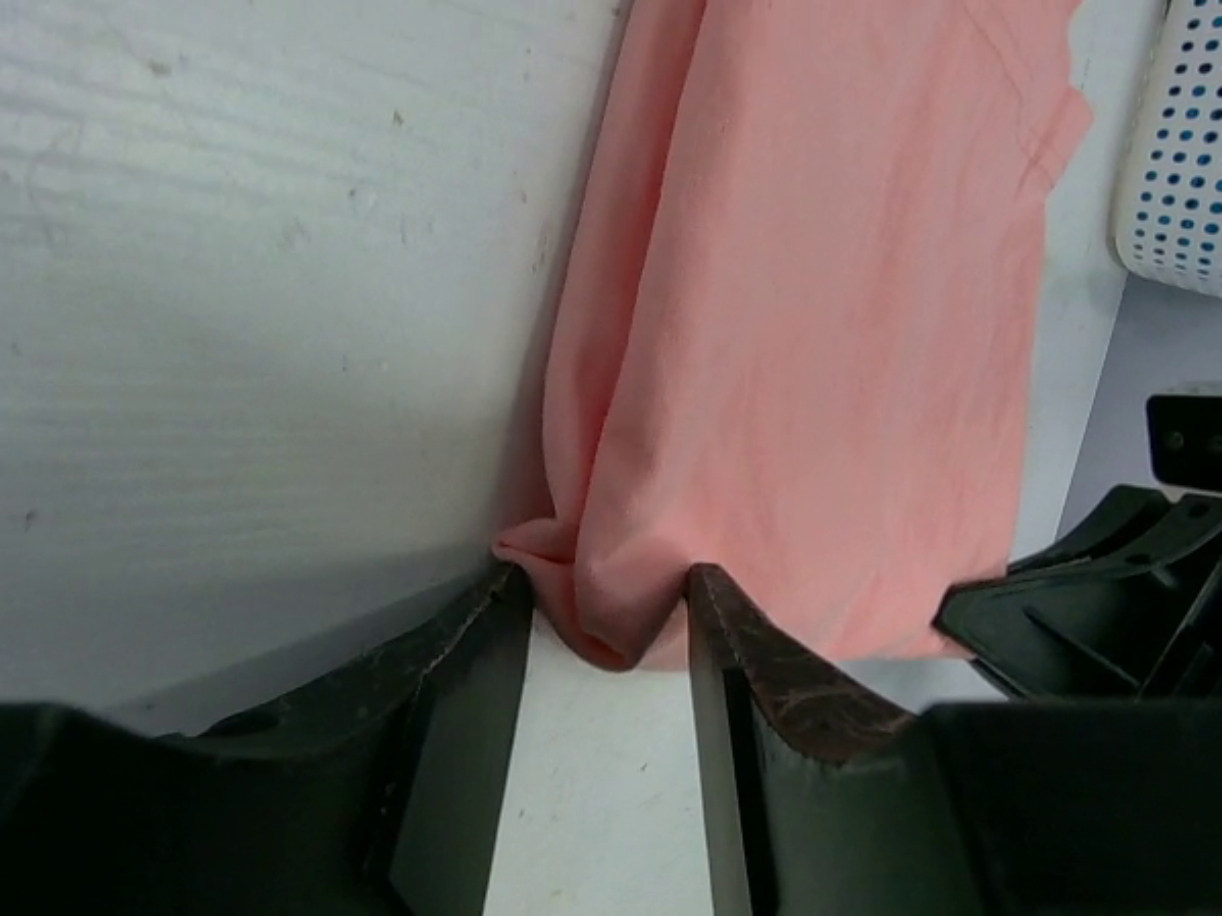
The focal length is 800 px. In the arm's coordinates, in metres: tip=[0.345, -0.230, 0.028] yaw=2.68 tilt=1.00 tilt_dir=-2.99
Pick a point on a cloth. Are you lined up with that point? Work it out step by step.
Cloth: pixel (788, 378)
Spot straight below the gripper: (600, 579)
Error right in the picture ≈ 0.064 m
Error up in the picture ≈ 0.025 m
Picture right, in the arm's axes = (cos(yaw), sin(yaw)) = (cos(2.68), sin(2.68)) = (-0.895, 0.445)
Picture up, in the arm's axes = (-sin(yaw), cos(yaw)) = (-0.445, -0.895)
Move = error right × picture right + error up × picture up = 0.064 × (-0.895, 0.445) + 0.025 × (-0.445, -0.895) = (-0.068, 0.006) m
New position = tip + move = (0.345, -0.230) + (-0.068, 0.006) = (0.277, -0.224) m
Length of the move = √((-0.068)² + 0.006²) = 0.068 m
Lined up (within 0.02 m)? 0.068 ≥ 0.02, so no
